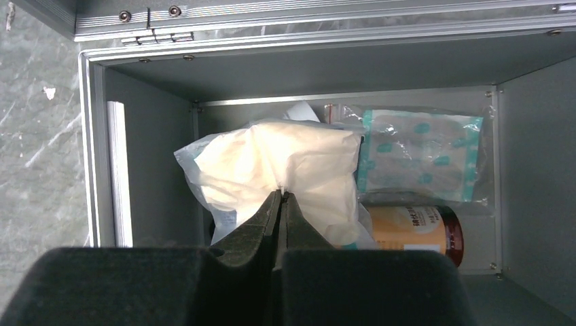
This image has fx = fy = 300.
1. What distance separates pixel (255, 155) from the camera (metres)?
I'd estimate 0.140 m.
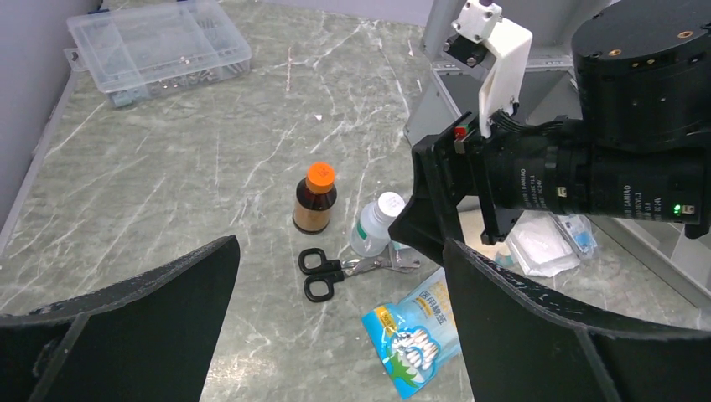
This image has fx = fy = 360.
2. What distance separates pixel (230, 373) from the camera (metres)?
I'd estimate 0.347 m.
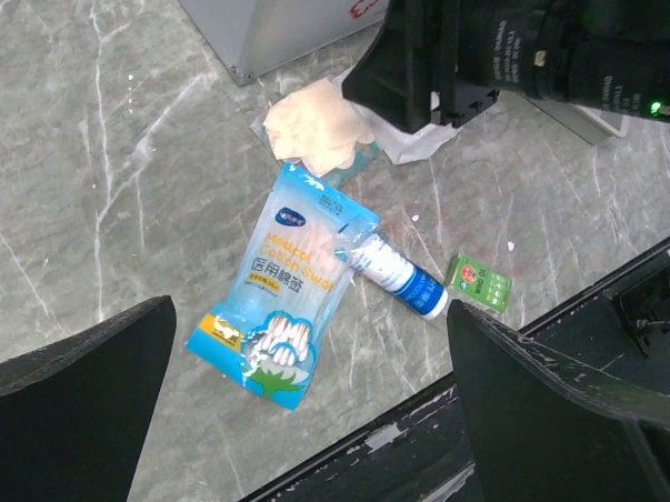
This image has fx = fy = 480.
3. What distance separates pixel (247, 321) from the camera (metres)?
I'd estimate 0.339 m.
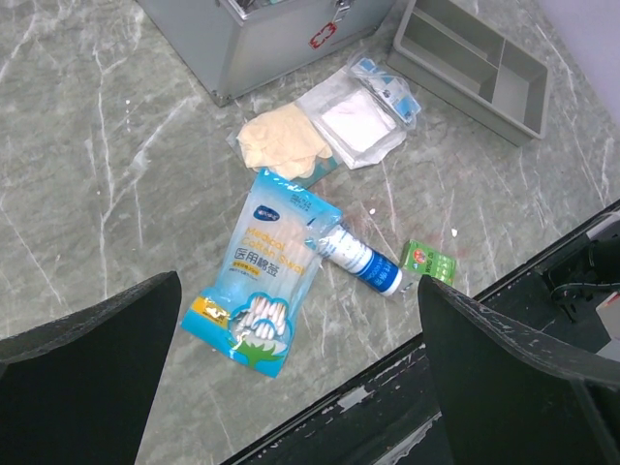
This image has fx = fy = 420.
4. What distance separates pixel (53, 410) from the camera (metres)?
I'd estimate 0.079 m.
